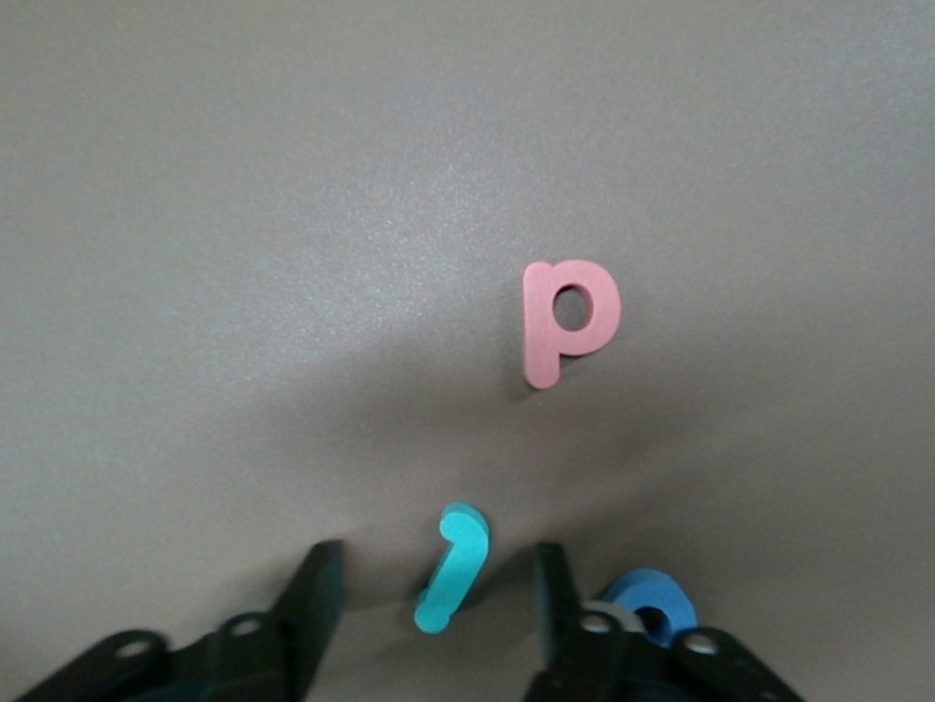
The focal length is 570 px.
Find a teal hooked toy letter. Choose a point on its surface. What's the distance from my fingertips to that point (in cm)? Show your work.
Where the fingertips would meet: at (436, 571), depth ≈ 16.4 cm
Teal hooked toy letter: at (449, 569), depth ≈ 14.8 cm
Ahead = object depth - fingertip depth = 14.8 - 16.4 = -1.6 cm
Right of the fingertips ≈ 0.4 cm
Down from the fingertips ≈ -0.7 cm
Straight-line distance = √(ahead² + right² + down²) = √((-1.6)² + 0.4² + (-0.7)²) = 1.8 cm
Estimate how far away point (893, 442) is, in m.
0.153
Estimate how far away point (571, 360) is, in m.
0.153
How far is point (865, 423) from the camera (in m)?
0.153
